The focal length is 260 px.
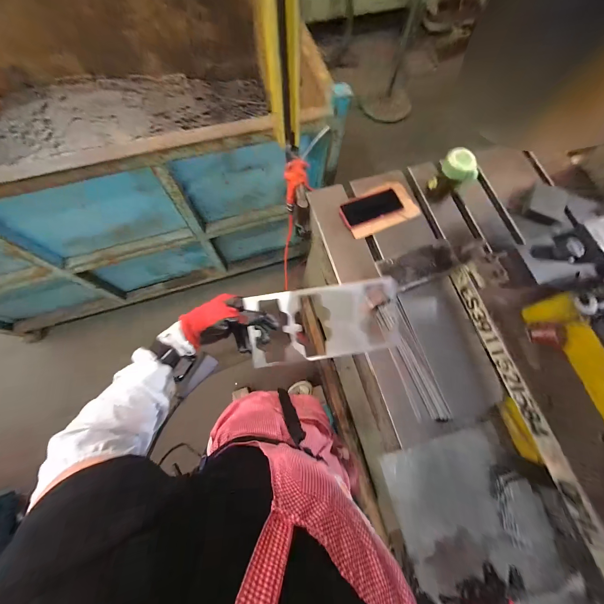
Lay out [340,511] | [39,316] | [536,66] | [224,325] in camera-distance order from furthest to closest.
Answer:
[39,316]
[536,66]
[224,325]
[340,511]

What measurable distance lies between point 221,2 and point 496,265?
2007 millimetres

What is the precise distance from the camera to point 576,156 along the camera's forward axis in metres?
0.85

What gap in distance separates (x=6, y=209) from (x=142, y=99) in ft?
3.15

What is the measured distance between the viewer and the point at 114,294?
4.884ft

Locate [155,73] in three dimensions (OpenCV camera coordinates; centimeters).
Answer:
(-83.3, -129.8, 149.8)

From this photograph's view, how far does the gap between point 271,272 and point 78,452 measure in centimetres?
142.9

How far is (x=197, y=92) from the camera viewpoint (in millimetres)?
1518

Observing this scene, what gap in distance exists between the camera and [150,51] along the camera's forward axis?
1439 millimetres

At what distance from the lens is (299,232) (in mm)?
795

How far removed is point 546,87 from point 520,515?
1.37 metres

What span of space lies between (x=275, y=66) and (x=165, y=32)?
1515mm

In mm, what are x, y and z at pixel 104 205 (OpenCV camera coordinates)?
(-797, -388, 1065)

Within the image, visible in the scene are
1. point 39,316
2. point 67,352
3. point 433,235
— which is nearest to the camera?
point 433,235

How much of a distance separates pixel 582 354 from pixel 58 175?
127.8 centimetres

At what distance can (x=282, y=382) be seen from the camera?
1354 mm

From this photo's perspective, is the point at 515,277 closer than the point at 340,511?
No

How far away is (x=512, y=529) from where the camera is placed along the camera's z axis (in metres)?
0.49

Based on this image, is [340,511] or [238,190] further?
[238,190]

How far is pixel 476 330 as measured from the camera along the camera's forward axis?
54.3 centimetres

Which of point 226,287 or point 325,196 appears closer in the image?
point 325,196

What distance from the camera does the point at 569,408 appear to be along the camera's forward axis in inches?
19.50

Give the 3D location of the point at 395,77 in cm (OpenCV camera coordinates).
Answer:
(78.0, -186.6, 219.3)
